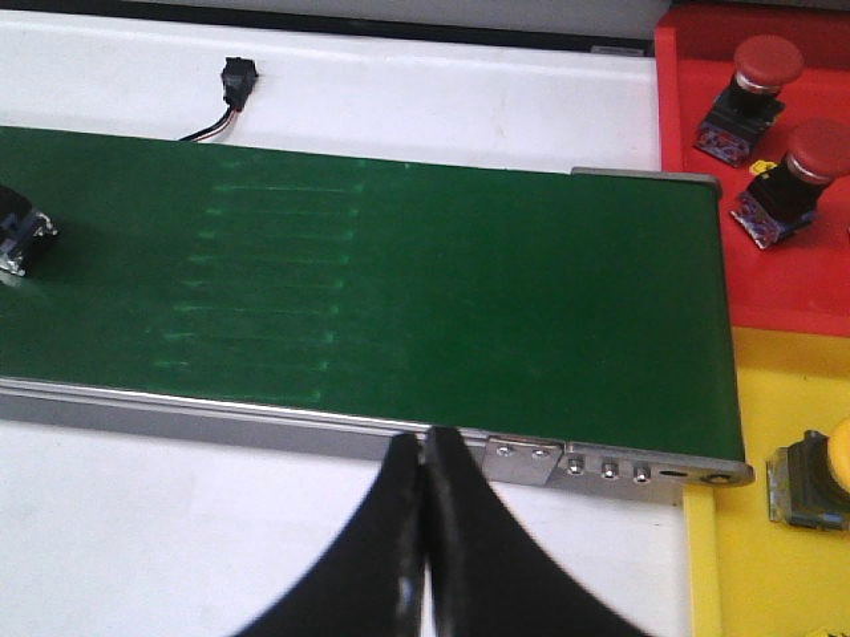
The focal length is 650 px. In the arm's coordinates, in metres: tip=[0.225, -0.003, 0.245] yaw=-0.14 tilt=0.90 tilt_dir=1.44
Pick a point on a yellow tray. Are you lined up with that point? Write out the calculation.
Yellow tray: pixel (768, 577)
Where the gripper would land if lowered straight down: (447, 602)
Error right in the image ≈ 0.156 m
Error up in the image ≈ 0.016 m
Image right, in the arm's axes = (cos(yaw), sin(yaw)) = (cos(-0.14), sin(-0.14)) = (0.990, -0.140)
Image up, in the arm's axes = (-sin(yaw), cos(yaw)) = (0.140, 0.990)
Move = error right × image right + error up × image up = 0.156 × (0.990, -0.140) + 0.016 × (0.140, 0.990) = (0.157, -0.006) m
Target = tip + move = (0.225, -0.003) + (0.157, -0.006) = (0.382, -0.009) m
Length of the move = √(0.157² + (-0.006)²) = 0.157 m
Lined up (within 0.02 m)? 0.157 ≥ 0.02, so no
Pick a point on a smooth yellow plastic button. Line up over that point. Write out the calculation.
Smooth yellow plastic button: pixel (840, 441)
Where the gripper would land if lowered straight down: (447, 602)
Error right in the image ≈ 0.168 m
Error up in the image ≈ 0.058 m
Image right, in the arm's axes = (cos(yaw), sin(yaw)) = (cos(-0.14), sin(-0.14)) = (0.990, -0.140)
Image up, in the arm's axes = (-sin(yaw), cos(yaw)) = (0.140, 0.990)
Move = error right × image right + error up × image up = 0.168 × (0.990, -0.140) + 0.058 × (0.140, 0.990) = (0.174, 0.034) m
Target = tip + move = (0.225, -0.003) + (0.174, 0.034) = (0.399, 0.031) m
Length of the move = √(0.174² + 0.034²) = 0.177 m
Lined up before moving (within 0.02 m)? 0.177 ≥ 0.02, so no
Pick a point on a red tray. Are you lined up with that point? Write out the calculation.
Red tray: pixel (789, 285)
Where the gripper would land if lowered straight down: (447, 602)
Error right in the image ≈ 0.210 m
Error up in the image ≈ 0.177 m
Image right, in the arm's axes = (cos(yaw), sin(yaw)) = (cos(-0.14), sin(-0.14)) = (0.990, -0.140)
Image up, in the arm's axes = (-sin(yaw), cos(yaw)) = (0.140, 0.990)
Move = error right × image right + error up × image up = 0.210 × (0.990, -0.140) + 0.177 × (0.140, 0.990) = (0.233, 0.146) m
Target = tip + move = (0.225, -0.003) + (0.233, 0.146) = (0.458, 0.143) m
Length of the move = √(0.233² + 0.146²) = 0.275 m
Lined up (within 0.02 m)? 0.275 ≥ 0.02, so no
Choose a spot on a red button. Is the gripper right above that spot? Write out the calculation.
Red button: pixel (768, 60)
Where the gripper would land if lowered straight down: (447, 602)
Error right in the image ≈ 0.195 m
Error up in the image ≈ 0.280 m
Image right, in the arm's axes = (cos(yaw), sin(yaw)) = (cos(-0.14), sin(-0.14)) = (0.990, -0.140)
Image up, in the arm's axes = (-sin(yaw), cos(yaw)) = (0.140, 0.990)
Move = error right × image right + error up × image up = 0.195 × (0.990, -0.140) + 0.280 × (0.140, 0.990) = (0.232, 0.250) m
Target = tip + move = (0.225, -0.003) + (0.232, 0.250) = (0.457, 0.247) m
Length of the move = √(0.232² + 0.250²) = 0.341 m
Lined up (within 0.02 m)? 0.341 ≥ 0.02, so no
